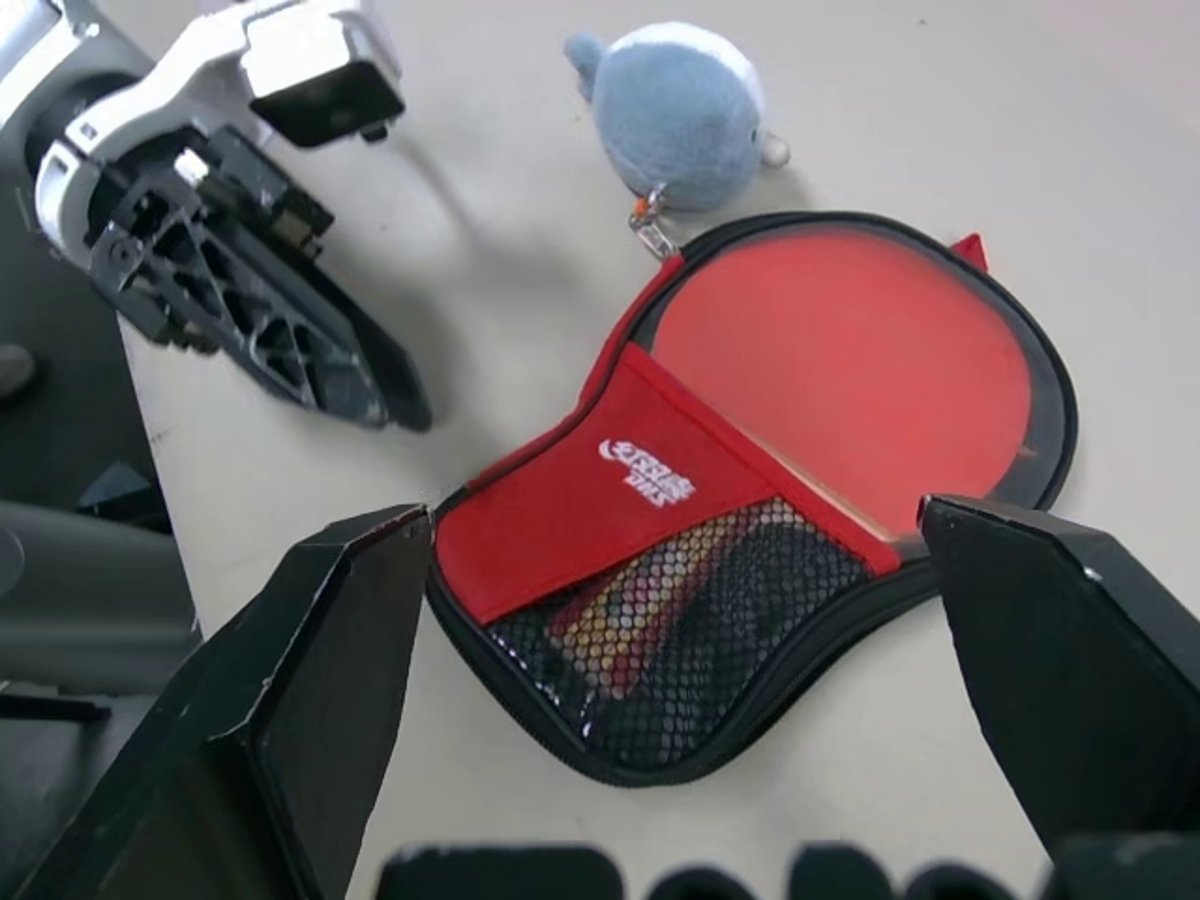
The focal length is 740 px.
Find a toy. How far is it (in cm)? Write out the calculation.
Position in the image: (672, 92)
Edge pixels: (603, 139), (755, 75)
Span in the image = √((755 - 603)² + (139 - 75)²) = 165 px
Physical span ≈ 6.9 cm
Distance = focal length · physical span / span in the image = 740 · 6.9 / 165 = 30.9 cm
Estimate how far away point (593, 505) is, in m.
0.247
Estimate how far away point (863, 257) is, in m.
0.327
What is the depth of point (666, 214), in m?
0.342
